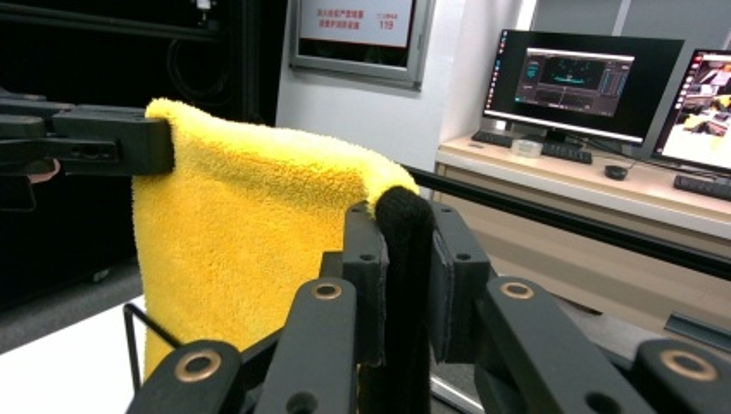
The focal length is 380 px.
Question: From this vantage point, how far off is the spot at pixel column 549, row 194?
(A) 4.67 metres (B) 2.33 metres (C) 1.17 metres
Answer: (C)

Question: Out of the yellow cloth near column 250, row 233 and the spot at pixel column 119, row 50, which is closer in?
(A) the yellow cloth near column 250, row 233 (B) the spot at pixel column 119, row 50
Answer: (A)

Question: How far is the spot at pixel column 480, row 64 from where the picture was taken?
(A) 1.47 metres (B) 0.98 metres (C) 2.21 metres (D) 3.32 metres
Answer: (A)

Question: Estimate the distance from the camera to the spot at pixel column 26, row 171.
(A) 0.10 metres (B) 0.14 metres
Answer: (B)

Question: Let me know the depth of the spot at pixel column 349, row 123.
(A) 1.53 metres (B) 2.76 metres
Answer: (A)

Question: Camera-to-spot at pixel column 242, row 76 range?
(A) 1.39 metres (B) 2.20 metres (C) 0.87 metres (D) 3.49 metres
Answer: (A)

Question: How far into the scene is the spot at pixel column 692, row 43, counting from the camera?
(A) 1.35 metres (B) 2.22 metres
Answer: (A)

